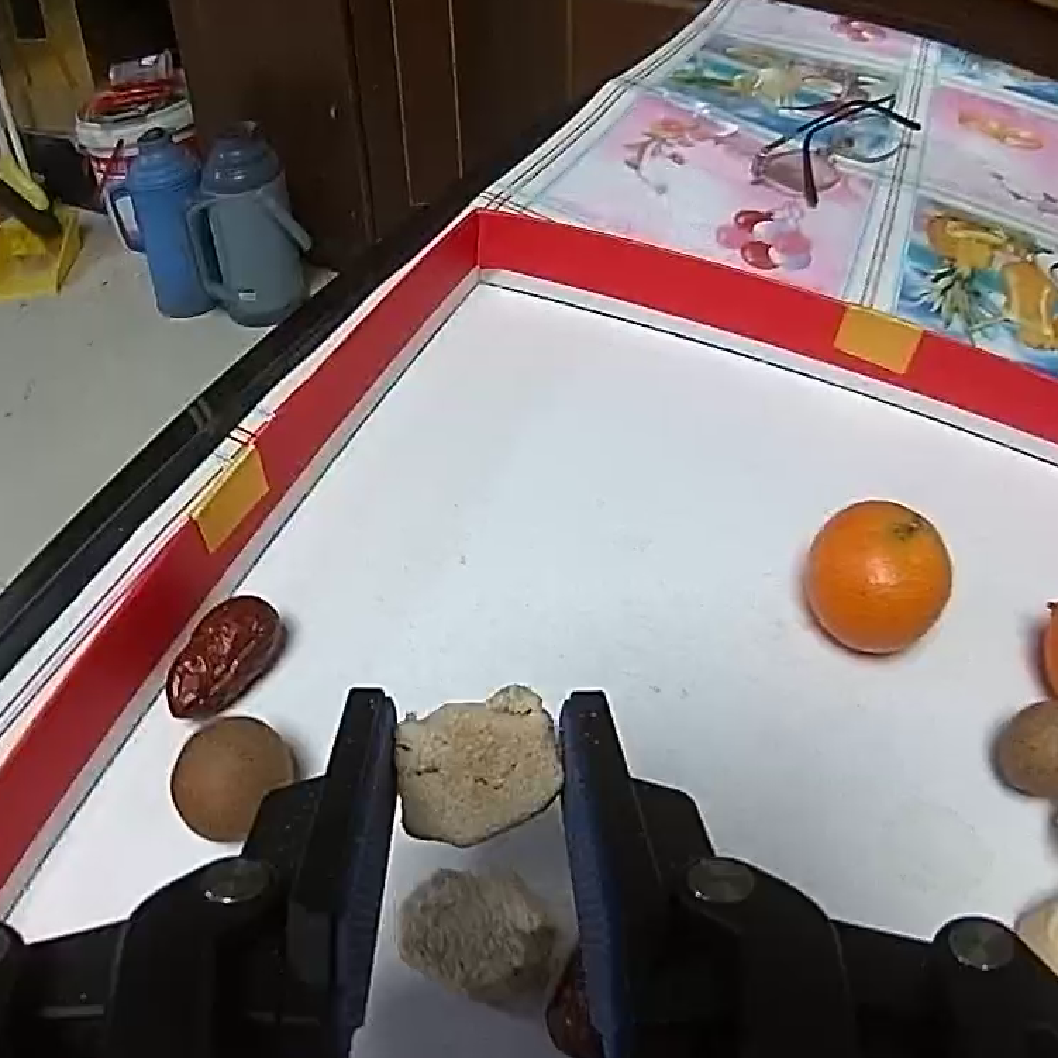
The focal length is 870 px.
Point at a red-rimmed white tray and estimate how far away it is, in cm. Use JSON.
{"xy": [1037, 386], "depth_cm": 22.3}
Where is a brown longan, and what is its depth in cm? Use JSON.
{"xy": [235, 774], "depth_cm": 15.4}
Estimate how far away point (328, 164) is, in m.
1.481
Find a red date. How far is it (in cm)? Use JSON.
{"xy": [224, 651], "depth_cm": 18.2}
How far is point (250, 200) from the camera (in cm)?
140.9
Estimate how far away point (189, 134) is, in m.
1.602
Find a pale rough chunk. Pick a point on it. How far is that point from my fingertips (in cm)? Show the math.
Where the fingertips would meet: at (474, 718), depth ≈ 13.1 cm
Pale rough chunk: at (475, 769), depth ≈ 11.3 cm
Ahead = object depth − fingertip depth = 11.3 − 13.1 = -1.8 cm
Right of the fingertips ≈ 0.0 cm
Down from the fingertips ≈ 0.3 cm
Total distance = √(ahead² + right² + down²) = √((-1.8)² + 0.0² + 0.3²) = 1.8 cm
